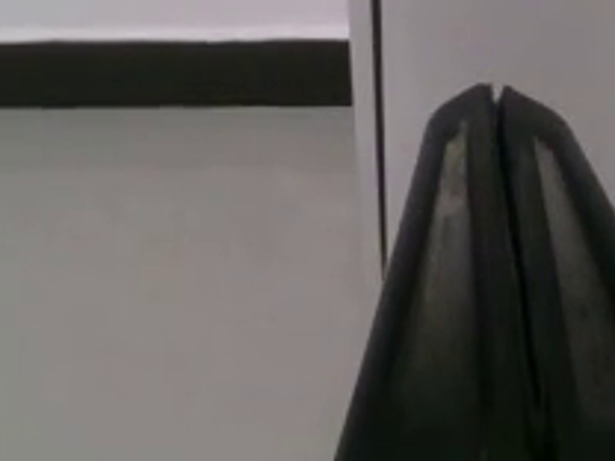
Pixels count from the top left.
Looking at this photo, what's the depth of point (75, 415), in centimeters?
around 53.9 centimeters
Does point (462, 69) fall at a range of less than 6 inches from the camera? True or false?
false
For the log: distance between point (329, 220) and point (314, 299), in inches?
around 2.1 inches
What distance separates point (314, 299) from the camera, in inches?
around 22.1 inches
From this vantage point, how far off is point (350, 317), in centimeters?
around 55.7 centimeters
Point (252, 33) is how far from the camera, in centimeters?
around 59.2 centimeters
